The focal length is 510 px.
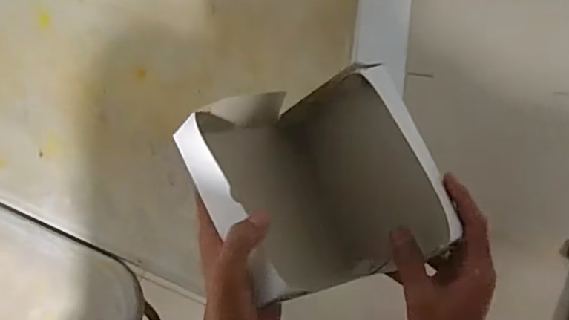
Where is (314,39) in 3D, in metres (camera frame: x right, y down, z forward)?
(0.045, -0.179, 0.760)

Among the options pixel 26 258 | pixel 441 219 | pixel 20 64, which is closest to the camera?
pixel 441 219

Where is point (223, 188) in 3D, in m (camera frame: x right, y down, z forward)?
(-0.047, 0.022, 0.389)

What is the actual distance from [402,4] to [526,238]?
370 mm

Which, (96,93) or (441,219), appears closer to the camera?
(441,219)

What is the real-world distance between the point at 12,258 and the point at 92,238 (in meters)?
0.103

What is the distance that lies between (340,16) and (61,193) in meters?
0.481

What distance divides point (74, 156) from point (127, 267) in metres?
0.178

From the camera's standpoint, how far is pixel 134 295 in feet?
2.170

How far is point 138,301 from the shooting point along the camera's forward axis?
66.5 cm

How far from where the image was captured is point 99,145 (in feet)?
2.371

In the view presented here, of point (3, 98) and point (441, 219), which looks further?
point (3, 98)

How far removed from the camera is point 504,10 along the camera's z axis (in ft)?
2.430

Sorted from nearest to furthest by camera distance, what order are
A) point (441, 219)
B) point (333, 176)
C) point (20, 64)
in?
point (441, 219) → point (333, 176) → point (20, 64)

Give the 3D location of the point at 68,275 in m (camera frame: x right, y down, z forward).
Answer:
(-0.281, 0.151, 0.657)

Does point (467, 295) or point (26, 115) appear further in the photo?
point (26, 115)

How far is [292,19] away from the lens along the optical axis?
0.764 metres

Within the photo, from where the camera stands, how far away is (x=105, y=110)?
0.739 m

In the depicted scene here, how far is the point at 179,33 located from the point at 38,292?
417 millimetres

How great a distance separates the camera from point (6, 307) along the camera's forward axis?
0.647 meters

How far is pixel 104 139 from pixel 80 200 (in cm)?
9.3

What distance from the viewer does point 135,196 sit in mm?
709

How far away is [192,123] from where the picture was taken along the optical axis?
407 mm
